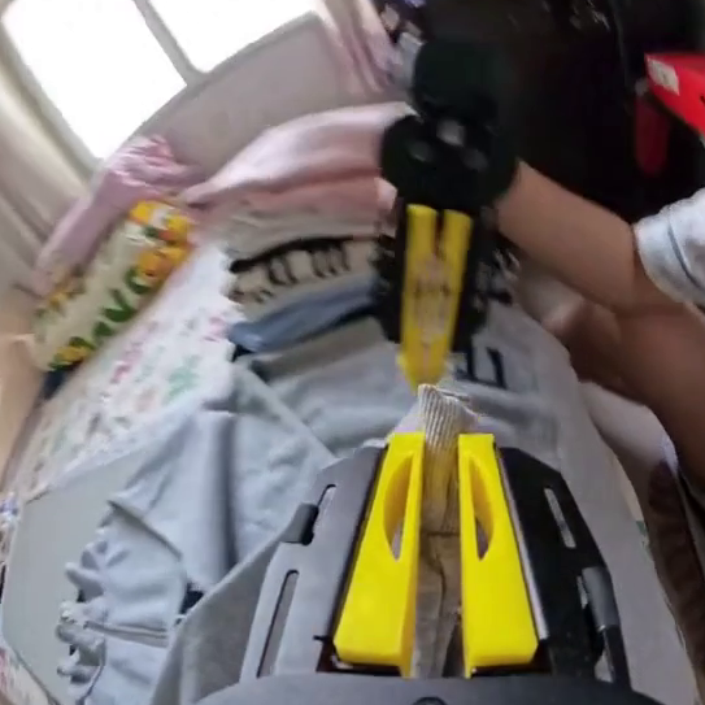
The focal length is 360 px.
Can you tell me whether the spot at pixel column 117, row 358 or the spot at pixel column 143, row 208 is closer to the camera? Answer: the spot at pixel column 117, row 358
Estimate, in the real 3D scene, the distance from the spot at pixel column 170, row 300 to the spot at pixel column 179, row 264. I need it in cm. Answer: 53 cm
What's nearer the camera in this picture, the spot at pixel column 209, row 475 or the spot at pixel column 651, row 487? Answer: the spot at pixel column 209, row 475
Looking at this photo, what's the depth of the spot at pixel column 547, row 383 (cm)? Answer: 46 cm
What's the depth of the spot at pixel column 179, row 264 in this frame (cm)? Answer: 217 cm
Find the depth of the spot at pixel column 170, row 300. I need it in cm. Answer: 175 cm
